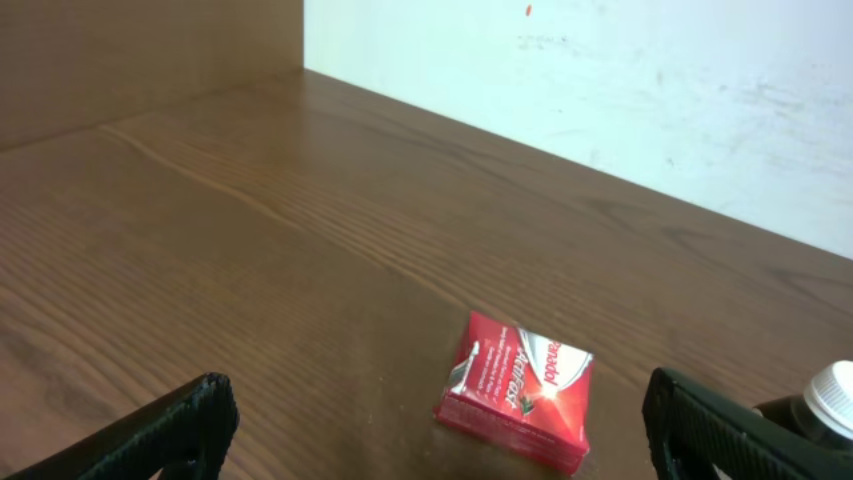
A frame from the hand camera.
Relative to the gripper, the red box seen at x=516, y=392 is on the right.
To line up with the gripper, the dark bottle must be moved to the left in this image.
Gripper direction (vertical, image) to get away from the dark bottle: up.
